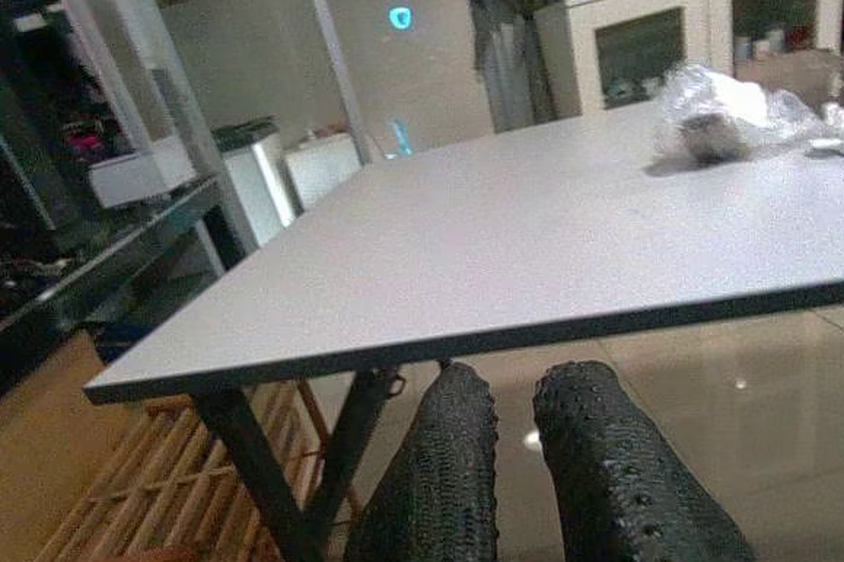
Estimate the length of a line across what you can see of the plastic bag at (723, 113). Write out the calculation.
Real size: about 12.9 cm
Endpoints: (660, 111), (817, 117)
Size in pixels = sqrt((817 - 660)^2 + (117 - 111)^2) = 157 px
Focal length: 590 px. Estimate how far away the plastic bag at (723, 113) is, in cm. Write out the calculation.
Depth = focal length * real size / size in pixels = 590 * 12.9 / 157 = 48.5 cm
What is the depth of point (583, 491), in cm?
7.0
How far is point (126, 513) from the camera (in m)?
0.68
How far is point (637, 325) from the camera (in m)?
0.32
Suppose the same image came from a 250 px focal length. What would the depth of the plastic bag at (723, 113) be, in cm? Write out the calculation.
Depth = focal length * real size / size in pixels = 250 * 12.9 / 157 = 20.5 cm
